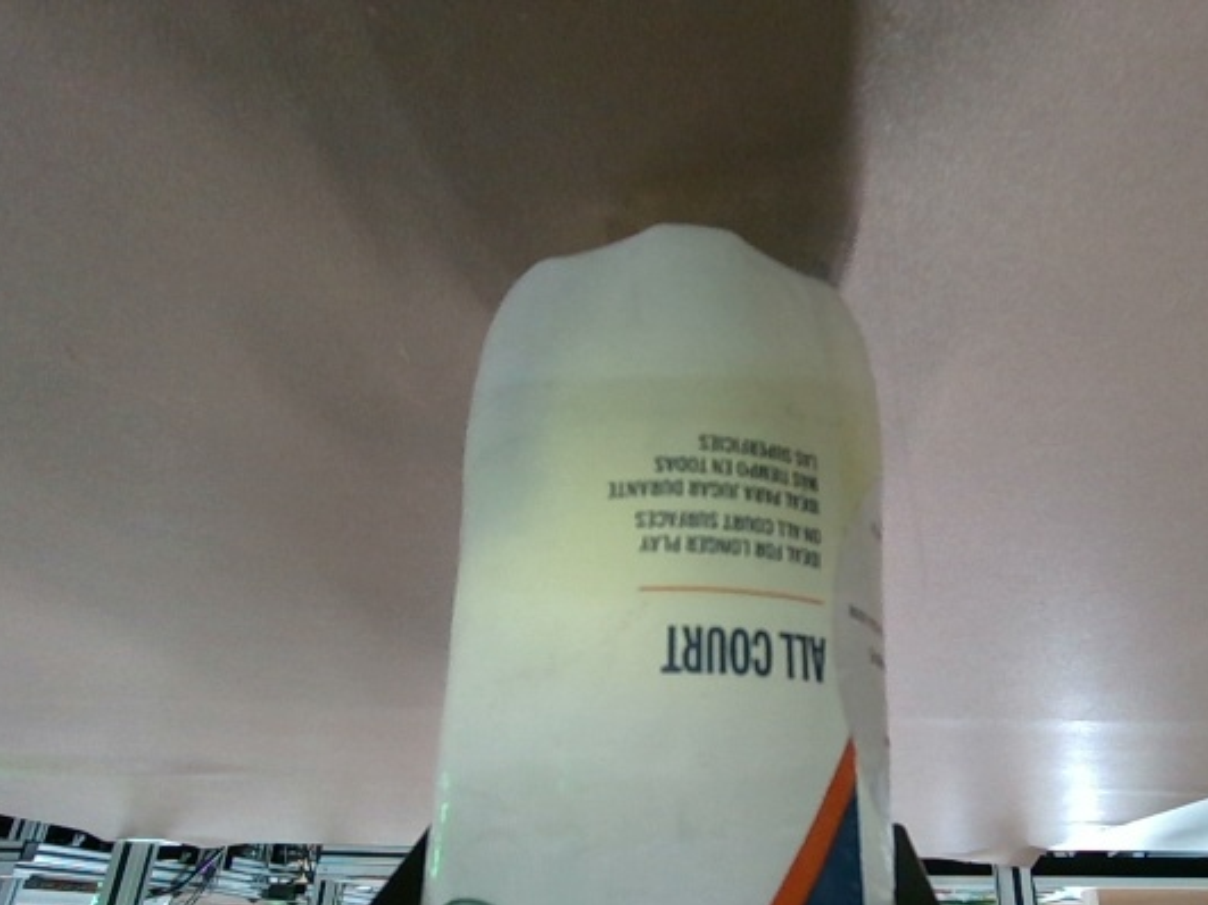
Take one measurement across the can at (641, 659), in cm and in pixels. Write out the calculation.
Actual span ≈ 6.6 cm
Endpoints: (449, 659), (883, 659)
Span in the image = 883 − 449 = 434 px
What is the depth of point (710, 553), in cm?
12.2
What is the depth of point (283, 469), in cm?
24.1
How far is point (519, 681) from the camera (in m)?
0.121
